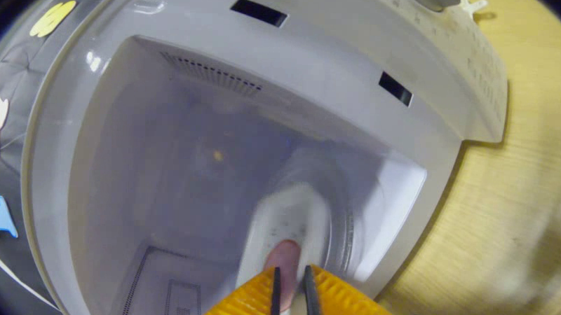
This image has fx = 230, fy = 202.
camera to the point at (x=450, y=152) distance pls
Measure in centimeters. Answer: 12 cm
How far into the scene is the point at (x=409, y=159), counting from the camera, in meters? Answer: 0.12 m
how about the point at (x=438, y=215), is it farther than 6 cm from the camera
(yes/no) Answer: yes
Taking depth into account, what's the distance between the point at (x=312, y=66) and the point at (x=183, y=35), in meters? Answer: 0.06 m
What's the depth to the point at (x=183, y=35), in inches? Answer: 3 in
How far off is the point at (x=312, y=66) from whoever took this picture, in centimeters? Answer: 9 cm
